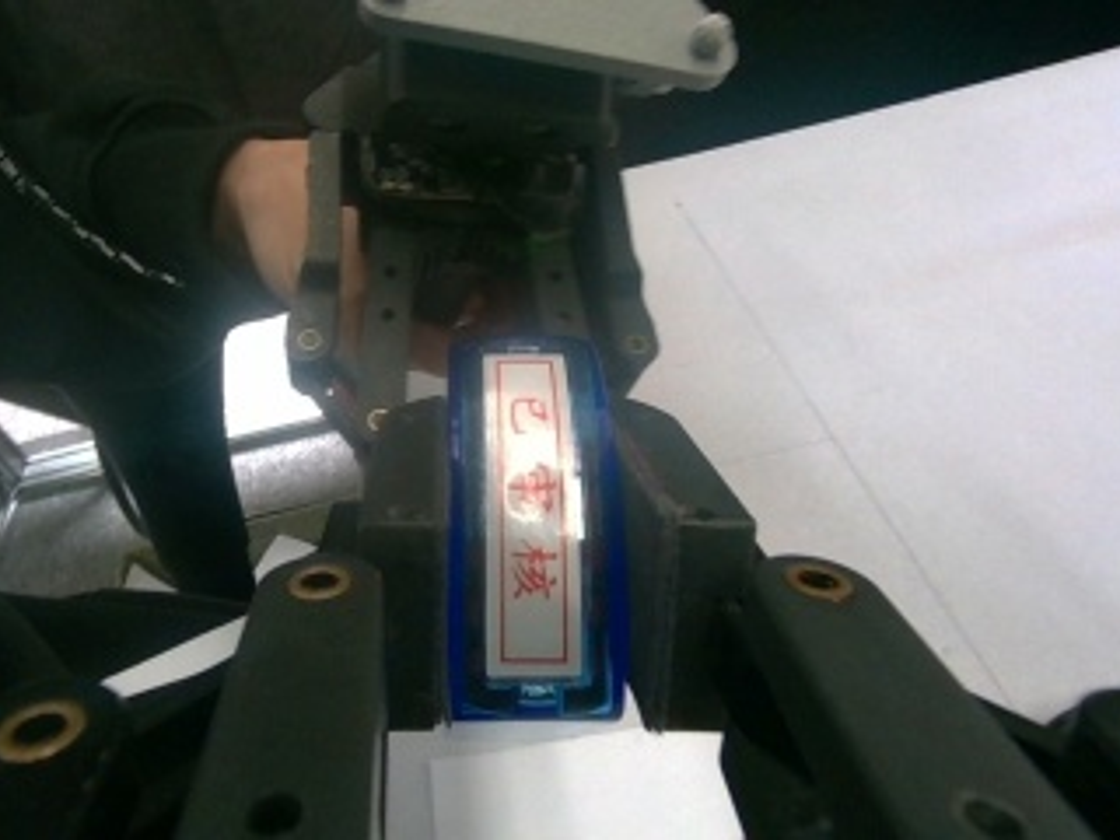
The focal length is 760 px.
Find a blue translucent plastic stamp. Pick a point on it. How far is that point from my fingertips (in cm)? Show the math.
Where the fingertips would meet: pixel (513, 463), depth ≈ 11.2 cm
Blue translucent plastic stamp: pixel (533, 505), depth ≈ 8.9 cm
Ahead = object depth - fingertip depth = 8.9 - 11.2 = -2.3 cm
Right of the fingertips ≈ 0.1 cm
Down from the fingertips ≈ 0.4 cm
Total distance = √(ahead² + right² + down²) = √((-2.3)² + 0.1² + 0.4²) = 2.3 cm
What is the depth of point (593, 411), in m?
0.094
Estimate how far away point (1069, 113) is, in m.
0.426
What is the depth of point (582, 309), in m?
0.168
